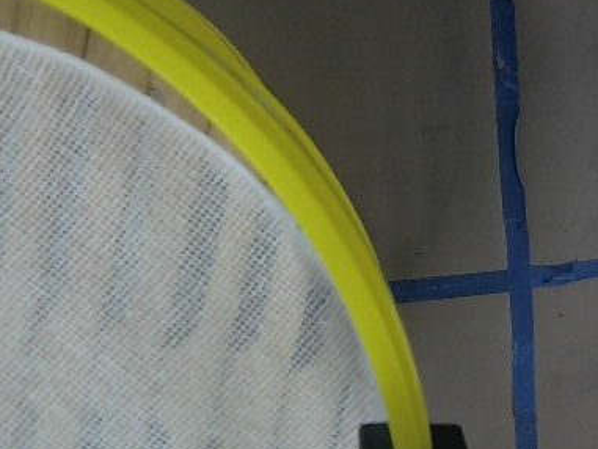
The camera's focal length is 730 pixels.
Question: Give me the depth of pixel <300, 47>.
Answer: About 11.6 in

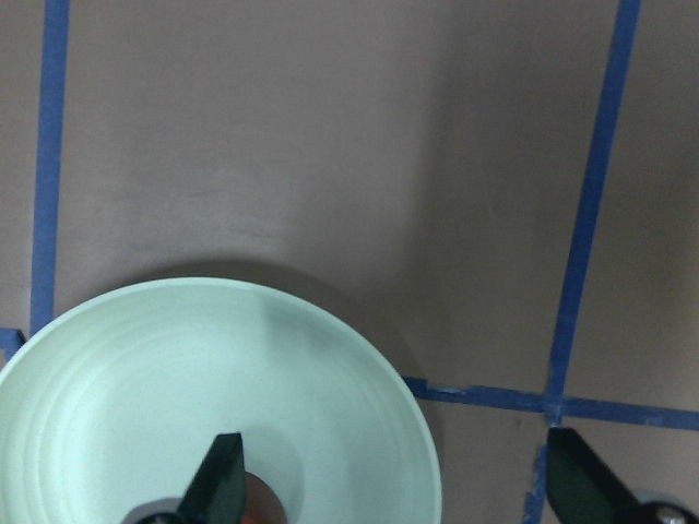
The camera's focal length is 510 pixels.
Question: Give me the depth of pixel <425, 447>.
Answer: About 8.6 in

